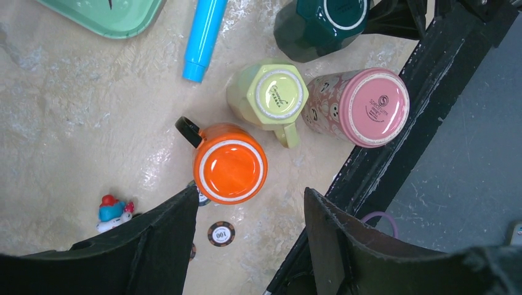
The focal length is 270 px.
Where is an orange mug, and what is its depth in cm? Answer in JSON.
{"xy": [231, 163], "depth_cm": 28.7}
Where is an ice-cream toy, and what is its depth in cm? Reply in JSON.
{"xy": [114, 213], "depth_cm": 32.2}
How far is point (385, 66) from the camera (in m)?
0.399
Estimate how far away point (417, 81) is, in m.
0.412
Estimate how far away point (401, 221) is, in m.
0.453
